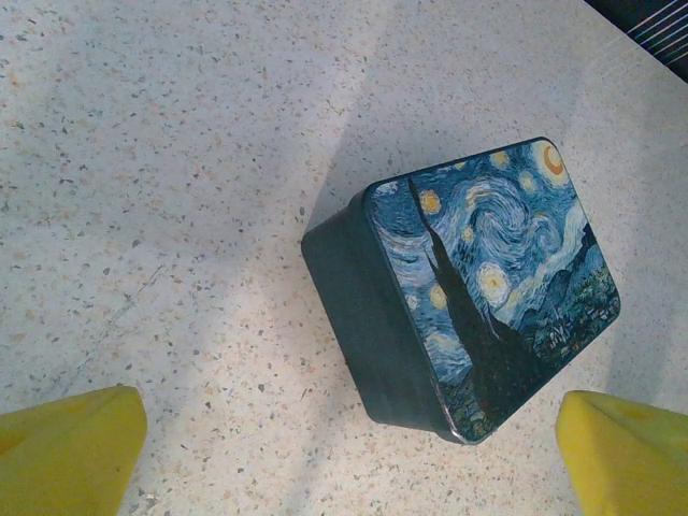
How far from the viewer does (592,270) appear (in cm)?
26.7

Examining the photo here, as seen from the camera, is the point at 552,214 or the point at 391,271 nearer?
the point at 391,271

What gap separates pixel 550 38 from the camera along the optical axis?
475 millimetres

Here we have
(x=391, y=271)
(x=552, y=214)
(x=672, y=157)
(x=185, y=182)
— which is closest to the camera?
(x=391, y=271)

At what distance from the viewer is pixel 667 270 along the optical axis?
0.482m

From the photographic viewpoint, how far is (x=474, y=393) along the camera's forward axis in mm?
193

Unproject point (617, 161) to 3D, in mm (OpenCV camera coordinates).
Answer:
(320, -112, 484)

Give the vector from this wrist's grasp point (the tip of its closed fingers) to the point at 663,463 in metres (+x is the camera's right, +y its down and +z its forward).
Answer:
(0.048, -0.003, -0.029)

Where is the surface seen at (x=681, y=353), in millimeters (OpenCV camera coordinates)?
(368, 105, 452)

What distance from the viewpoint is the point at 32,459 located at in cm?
6.3

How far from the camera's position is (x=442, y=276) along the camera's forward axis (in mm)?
200

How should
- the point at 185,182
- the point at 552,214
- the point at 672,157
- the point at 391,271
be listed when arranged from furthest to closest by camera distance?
the point at 672,157 → the point at 552,214 → the point at 185,182 → the point at 391,271

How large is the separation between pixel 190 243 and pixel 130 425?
141 millimetres

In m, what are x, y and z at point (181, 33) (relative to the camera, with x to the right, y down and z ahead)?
(-0.096, -0.132, 0.245)

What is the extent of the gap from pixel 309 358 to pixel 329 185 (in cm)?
11.0

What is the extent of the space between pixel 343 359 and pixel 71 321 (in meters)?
0.140

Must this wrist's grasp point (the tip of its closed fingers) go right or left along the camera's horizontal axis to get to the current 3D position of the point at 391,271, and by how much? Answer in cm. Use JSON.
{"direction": "right", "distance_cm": 2.0}

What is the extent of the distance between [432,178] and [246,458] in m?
0.168

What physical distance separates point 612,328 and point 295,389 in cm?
33.0

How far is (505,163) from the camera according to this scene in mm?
245

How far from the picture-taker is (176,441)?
0.637 ft

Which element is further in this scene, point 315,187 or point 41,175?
point 315,187

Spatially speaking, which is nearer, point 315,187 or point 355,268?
point 355,268

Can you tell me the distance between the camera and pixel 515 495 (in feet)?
0.945

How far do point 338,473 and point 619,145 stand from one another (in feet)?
1.636

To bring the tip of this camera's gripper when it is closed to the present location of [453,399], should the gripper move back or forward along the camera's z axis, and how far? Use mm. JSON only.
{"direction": "forward", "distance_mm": 93}

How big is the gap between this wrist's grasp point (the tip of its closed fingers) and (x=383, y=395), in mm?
136
